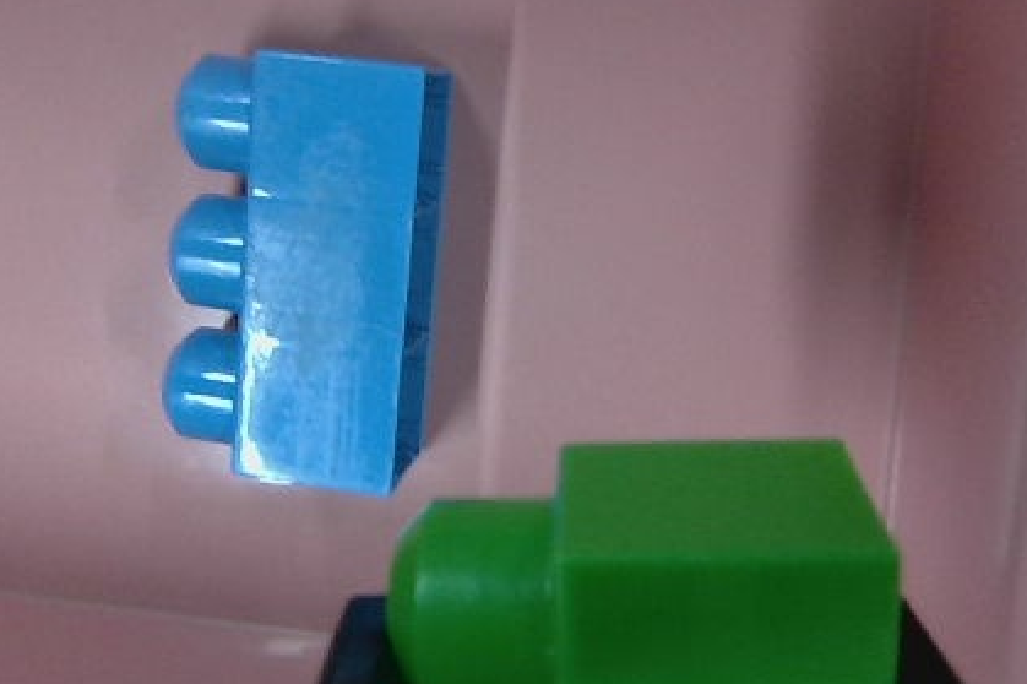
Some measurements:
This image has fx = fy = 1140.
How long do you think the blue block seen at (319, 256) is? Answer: Around 9.5 centimeters
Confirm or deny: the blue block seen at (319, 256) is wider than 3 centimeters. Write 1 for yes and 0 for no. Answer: 1
